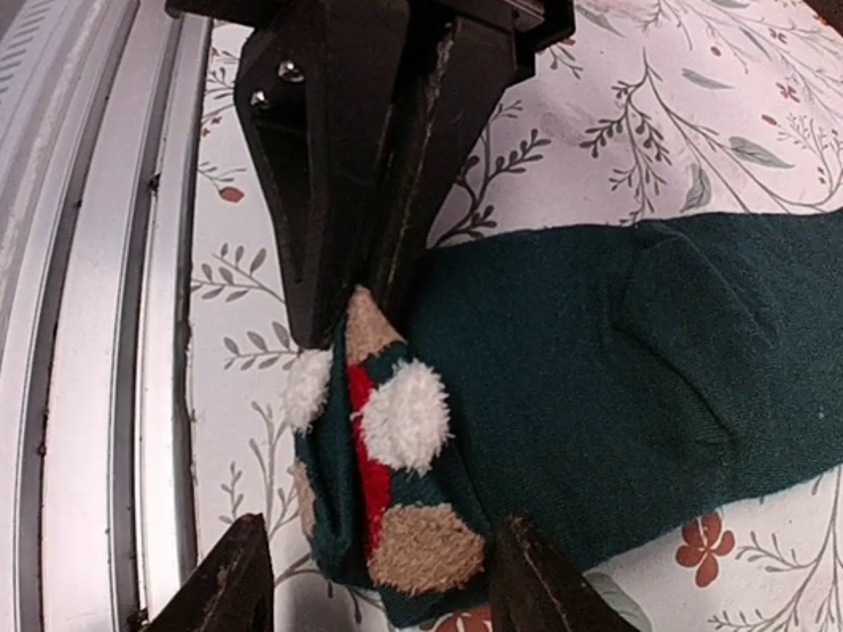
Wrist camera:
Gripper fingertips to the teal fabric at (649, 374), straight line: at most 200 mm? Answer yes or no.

yes

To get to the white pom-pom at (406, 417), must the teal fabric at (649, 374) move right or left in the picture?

left

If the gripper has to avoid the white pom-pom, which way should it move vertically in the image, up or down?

down

